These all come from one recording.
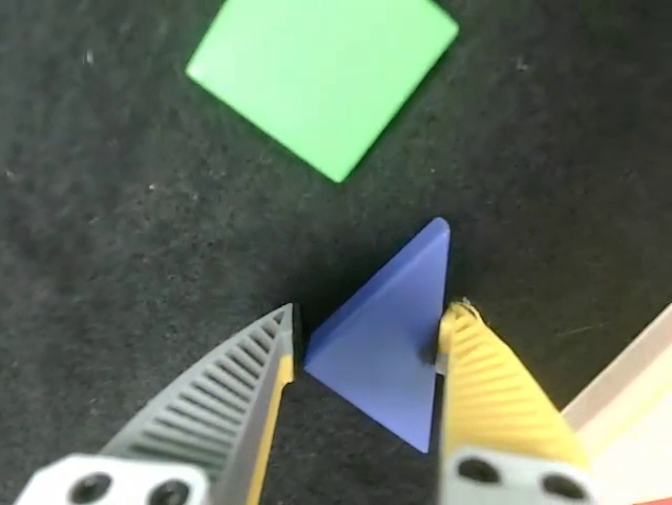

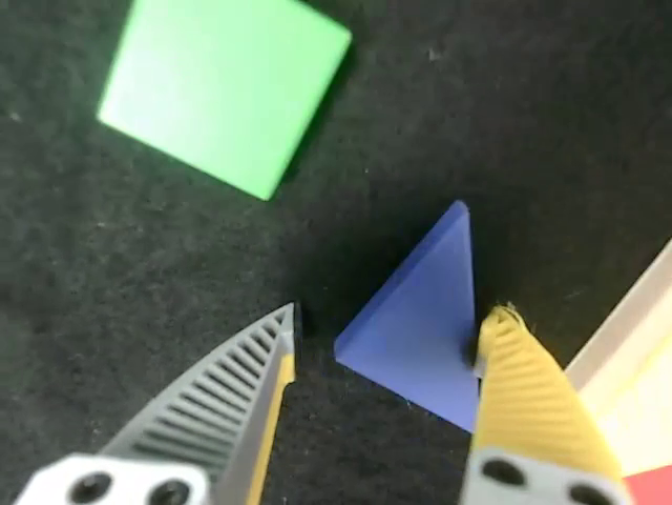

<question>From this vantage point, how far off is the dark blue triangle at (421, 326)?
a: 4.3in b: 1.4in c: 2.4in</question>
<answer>a</answer>
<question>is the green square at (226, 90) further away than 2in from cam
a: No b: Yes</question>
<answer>b</answer>
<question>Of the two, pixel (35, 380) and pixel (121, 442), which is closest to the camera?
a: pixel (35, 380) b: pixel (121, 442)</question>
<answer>b</answer>
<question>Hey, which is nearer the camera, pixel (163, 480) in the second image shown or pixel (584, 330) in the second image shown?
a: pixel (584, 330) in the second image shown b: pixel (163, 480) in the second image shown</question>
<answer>b</answer>
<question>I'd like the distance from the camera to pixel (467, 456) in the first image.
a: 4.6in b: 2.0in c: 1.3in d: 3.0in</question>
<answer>d</answer>
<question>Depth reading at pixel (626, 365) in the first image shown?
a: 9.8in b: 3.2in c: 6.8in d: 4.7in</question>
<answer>d</answer>
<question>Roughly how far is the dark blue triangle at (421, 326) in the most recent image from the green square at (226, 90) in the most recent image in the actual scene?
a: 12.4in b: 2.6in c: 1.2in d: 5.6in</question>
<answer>b</answer>
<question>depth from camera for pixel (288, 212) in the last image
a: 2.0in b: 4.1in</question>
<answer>b</answer>
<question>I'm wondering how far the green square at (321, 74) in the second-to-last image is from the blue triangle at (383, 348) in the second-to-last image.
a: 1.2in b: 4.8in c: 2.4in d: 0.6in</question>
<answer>c</answer>
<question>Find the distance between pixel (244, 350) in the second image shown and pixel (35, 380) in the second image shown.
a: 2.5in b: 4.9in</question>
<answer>a</answer>
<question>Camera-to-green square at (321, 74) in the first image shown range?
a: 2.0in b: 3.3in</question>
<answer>b</answer>
